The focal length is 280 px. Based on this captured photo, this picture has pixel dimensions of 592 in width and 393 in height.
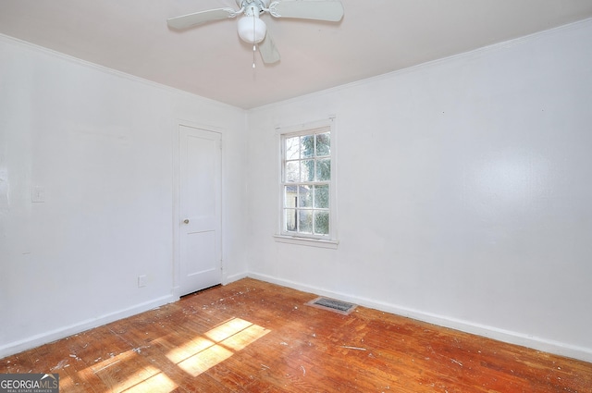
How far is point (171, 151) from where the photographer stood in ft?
11.3

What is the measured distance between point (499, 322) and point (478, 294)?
0.88 feet

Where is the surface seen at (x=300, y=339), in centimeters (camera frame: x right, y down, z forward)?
(4, 129, 256)

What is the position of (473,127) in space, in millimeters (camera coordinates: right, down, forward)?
(1653, -648, 2654)

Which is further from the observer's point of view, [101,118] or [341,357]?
[101,118]

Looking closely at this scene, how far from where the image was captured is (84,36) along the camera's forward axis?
2.32m

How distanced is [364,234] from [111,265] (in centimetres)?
274

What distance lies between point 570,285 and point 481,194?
3.08ft

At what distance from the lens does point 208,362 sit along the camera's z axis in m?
2.23

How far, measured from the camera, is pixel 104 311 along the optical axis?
289cm

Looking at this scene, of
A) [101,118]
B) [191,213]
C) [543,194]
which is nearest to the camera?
[543,194]

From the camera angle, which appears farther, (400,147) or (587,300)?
(400,147)

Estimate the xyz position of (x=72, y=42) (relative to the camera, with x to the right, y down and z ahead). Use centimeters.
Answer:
(-190, -131, 242)

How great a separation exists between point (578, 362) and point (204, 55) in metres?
4.01

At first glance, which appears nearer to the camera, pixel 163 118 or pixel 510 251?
pixel 510 251

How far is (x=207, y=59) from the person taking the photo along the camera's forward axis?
2.72 metres

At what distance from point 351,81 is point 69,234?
10.9ft

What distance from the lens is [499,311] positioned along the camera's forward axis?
253 centimetres

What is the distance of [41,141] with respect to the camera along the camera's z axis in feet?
8.27

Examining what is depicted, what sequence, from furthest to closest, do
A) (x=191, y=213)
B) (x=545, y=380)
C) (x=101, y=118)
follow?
(x=191, y=213)
(x=101, y=118)
(x=545, y=380)

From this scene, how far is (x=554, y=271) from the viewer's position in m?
2.33

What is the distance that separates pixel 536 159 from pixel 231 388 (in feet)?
9.76

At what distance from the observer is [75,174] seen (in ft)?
8.87
